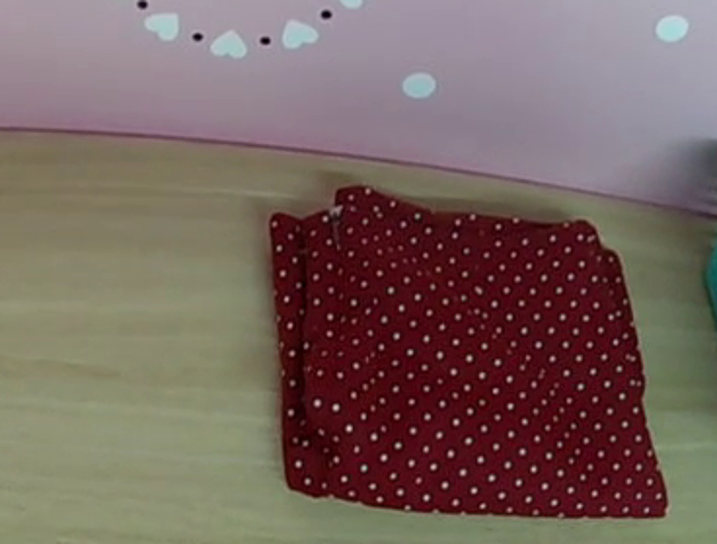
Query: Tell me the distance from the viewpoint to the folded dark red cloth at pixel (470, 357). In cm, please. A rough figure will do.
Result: 47 cm from the camera.
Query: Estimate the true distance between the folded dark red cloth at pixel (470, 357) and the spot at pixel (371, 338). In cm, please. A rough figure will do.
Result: Close to 6 cm.
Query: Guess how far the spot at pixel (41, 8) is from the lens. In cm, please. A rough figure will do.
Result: 47 cm, roughly.
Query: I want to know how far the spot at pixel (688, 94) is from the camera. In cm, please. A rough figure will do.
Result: Somewhere near 54 cm.
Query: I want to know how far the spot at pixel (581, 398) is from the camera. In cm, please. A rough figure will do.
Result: Close to 48 cm.
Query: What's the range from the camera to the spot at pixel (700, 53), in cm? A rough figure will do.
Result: About 51 cm.
